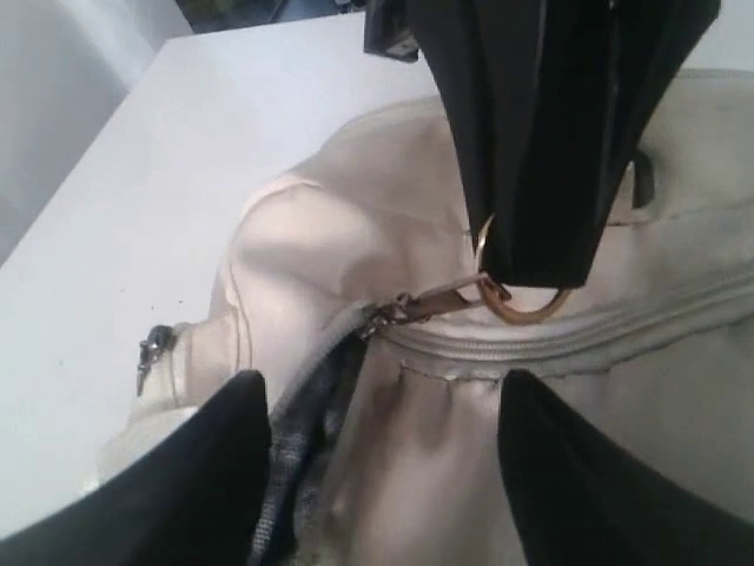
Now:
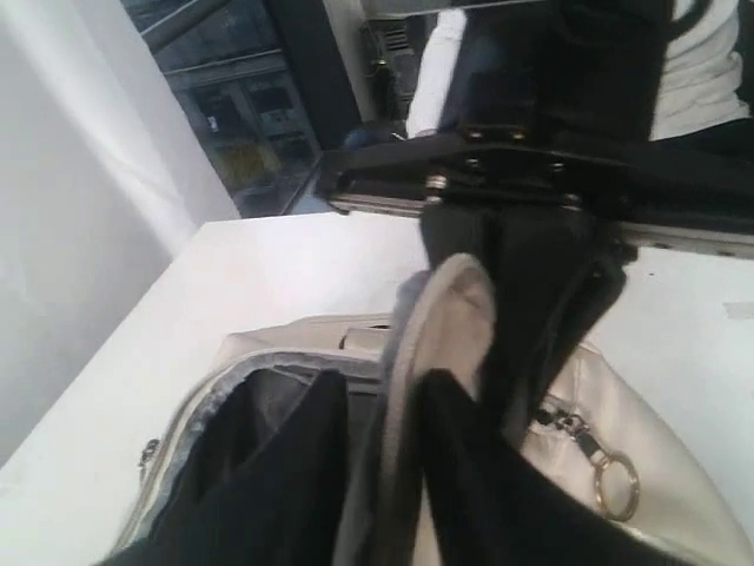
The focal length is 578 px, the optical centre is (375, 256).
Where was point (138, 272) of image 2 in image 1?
[86, 107]
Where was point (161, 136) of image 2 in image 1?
out of view
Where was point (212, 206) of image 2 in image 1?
[170, 21]
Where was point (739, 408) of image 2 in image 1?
out of view
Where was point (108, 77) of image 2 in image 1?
out of view
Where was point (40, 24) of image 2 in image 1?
out of view
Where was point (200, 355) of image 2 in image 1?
[184, 205]
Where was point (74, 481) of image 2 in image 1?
[41, 369]
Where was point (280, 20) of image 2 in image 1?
out of view
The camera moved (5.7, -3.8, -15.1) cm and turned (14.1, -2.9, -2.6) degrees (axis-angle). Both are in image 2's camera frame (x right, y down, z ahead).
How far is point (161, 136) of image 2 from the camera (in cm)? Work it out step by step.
Same point in image 1: out of view, so can't triangulate
Depth ~ 91.3 cm
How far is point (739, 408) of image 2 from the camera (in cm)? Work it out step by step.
Same point in image 1: out of view, so can't triangulate
Depth ~ 42.7 cm
